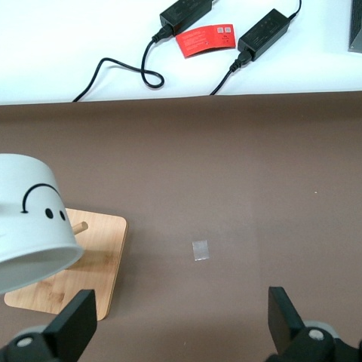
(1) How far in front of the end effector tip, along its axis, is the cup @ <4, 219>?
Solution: Approximately 4.1 cm.
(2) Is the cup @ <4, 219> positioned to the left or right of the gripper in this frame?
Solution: My answer: left.
